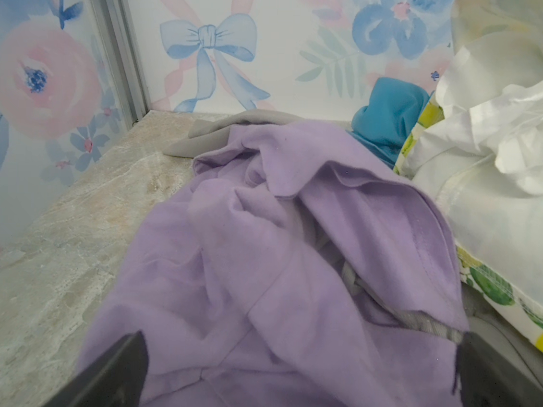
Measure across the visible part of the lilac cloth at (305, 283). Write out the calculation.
Real size ≈ 21.9 cm
Edges: (115, 283), (459, 283)
Size in pixels = 459 − 115 = 344 px
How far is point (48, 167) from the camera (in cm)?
37.5
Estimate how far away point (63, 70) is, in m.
0.39
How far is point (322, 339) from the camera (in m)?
0.16
